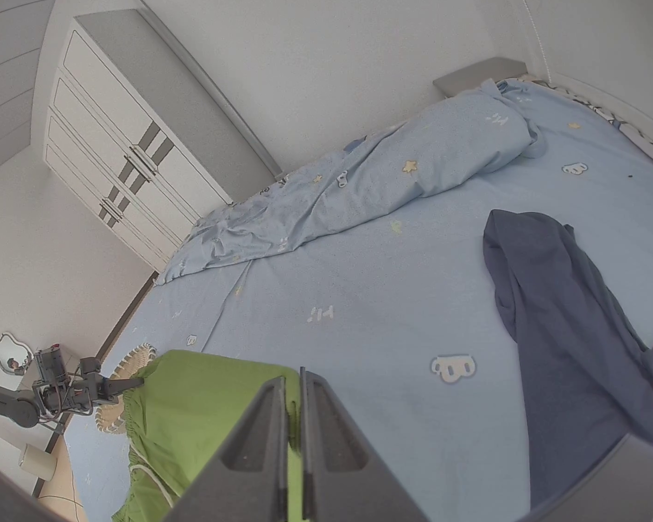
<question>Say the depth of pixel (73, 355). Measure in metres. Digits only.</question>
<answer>1.841</answer>
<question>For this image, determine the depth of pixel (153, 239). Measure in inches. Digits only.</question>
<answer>67.2</answer>
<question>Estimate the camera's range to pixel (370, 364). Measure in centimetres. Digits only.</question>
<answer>31.3</answer>
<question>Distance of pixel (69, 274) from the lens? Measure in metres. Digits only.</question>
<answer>1.949</answer>
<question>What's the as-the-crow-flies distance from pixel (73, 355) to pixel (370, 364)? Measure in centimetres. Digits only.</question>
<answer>363.1</answer>
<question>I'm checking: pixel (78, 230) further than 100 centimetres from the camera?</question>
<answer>Yes.</answer>
